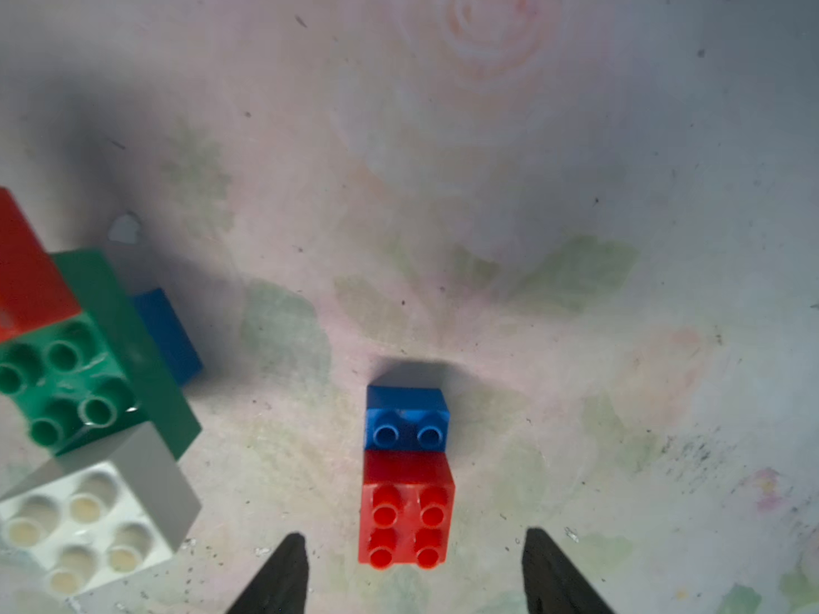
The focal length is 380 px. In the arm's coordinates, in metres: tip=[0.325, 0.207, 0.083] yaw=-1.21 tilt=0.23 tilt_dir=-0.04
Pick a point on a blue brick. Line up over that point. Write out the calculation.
Blue brick: pixel (406, 421)
Where the gripper would land: (394, 438)
Offset right in the image ≈ 0.004 m
Offset up in the image ≈ 0.006 m
Image right, in the arm's axes = (cos(yaw), sin(yaw)) = (cos(-1.21), sin(-1.21)) = (0.353, -0.936)
Image up, in the arm's axes = (-sin(yaw), cos(yaw)) = (0.936, 0.353)
Move = offset right · image right + offset up · image up = 0.004 · (0.353, -0.936) + 0.006 · (0.936, 0.353) = (0.007, -0.002) m
New position = tip + move = (0.325, 0.207) + (0.007, -0.002) = (0.332, 0.205) m
Distance to move = √(0.007² + (-0.002)²) = 0.007 m
Lined up already (within 0.02 m)? 0.007 < 0.02, so yes
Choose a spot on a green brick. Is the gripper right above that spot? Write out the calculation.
Green brick: pixel (84, 377)
Where the gripper would land: (394, 438)
Offset right in the image ≈ -0.089 m
Offset up in the image ≈ 0.033 m
Image right, in the arm's axes = (cos(yaw), sin(yaw)) = (cos(-1.21), sin(-1.21)) = (0.353, -0.936)
Image up, in the arm's axes = (-sin(yaw), cos(yaw)) = (0.936, 0.353)
Move = offset right · image right + offset up · image up = -0.089 · (0.353, -0.936) + 0.033 · (0.936, 0.353) = (-0.001, 0.095) m
New position = tip + move = (0.325, 0.207) + (-0.001, 0.095) = (0.324, 0.302) m
Distance to move = √((-0.001)² + 0.095²) = 0.095 m
Lined up (within 0.02 m)? 0.095 ≥ 0.02, so no
